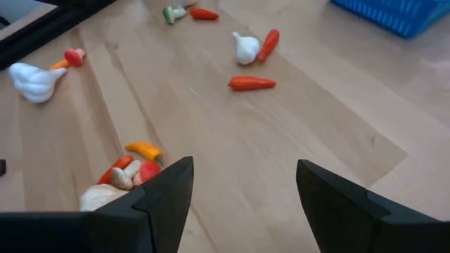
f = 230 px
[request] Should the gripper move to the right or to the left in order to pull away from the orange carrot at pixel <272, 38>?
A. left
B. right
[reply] A.
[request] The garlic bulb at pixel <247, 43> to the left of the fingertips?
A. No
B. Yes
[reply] A.
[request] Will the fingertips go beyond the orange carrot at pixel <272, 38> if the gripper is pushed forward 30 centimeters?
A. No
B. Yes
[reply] B.
